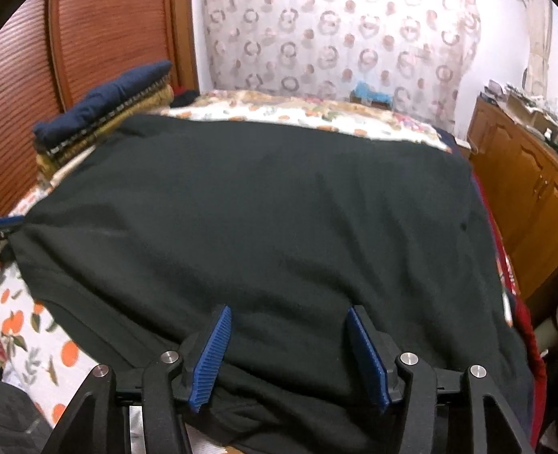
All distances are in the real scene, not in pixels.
The segment joining pixel column 439, row 72 and pixel column 188, row 271 has a length of 2146 mm.
The additional distance from the camera to pixel column 229, row 110, beyond pixel column 182, row 198, is 186 mm.
The estimated depth of pixel column 188, row 271 from the camera is 138 mm.
